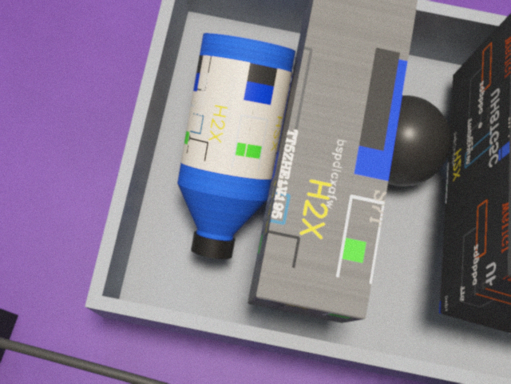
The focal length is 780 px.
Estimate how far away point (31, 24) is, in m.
0.62
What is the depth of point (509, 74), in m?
0.51
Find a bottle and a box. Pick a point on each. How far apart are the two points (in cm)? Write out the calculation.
Bottle: pixel (232, 136), depth: about 51.1 cm
Box: pixel (334, 159), depth: about 47.6 cm
Offset in the image plane: about 6.5 cm
Depth offset = 51.1 - 47.6 = 3.5 cm
Total distance = sqrt(offset in the image plane^2 + depth offset^2) = sqrt(6.5^2 + 3.5^2) = 7.4 cm
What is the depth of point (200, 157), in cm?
51.8
